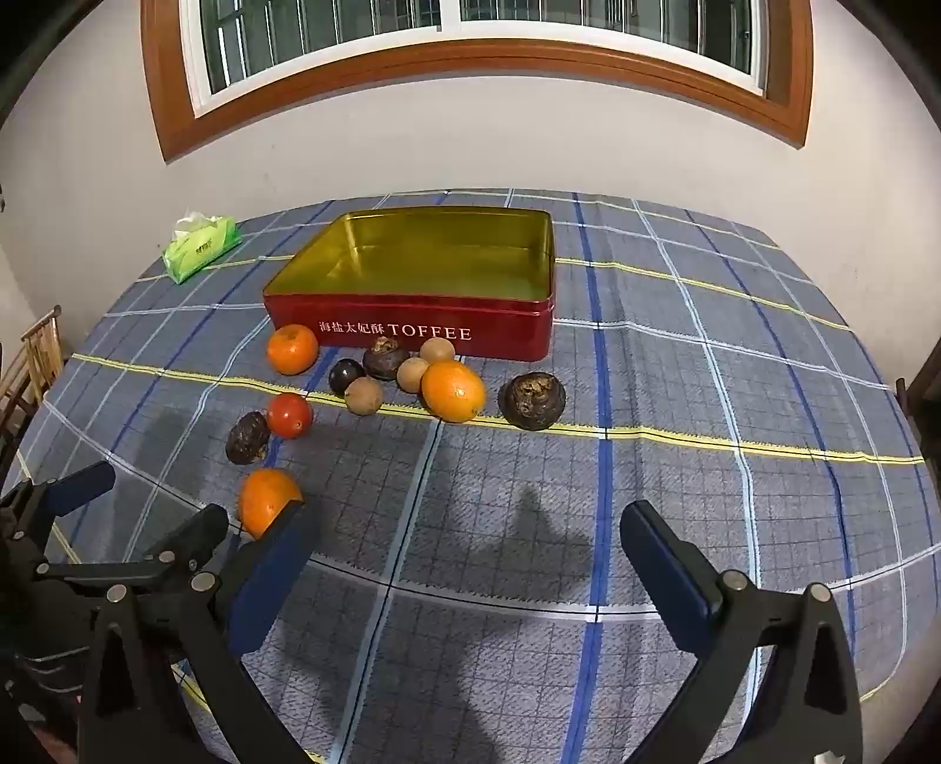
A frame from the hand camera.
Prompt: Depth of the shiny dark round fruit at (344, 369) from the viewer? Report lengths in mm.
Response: 233mm

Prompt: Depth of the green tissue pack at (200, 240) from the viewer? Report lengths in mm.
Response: 419mm

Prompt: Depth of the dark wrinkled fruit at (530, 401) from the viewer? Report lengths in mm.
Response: 209mm

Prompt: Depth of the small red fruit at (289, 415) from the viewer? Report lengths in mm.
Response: 211mm

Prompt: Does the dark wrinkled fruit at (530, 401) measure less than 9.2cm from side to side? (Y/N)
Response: Y

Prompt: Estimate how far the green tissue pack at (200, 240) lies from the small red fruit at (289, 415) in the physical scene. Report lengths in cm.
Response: 45.6cm

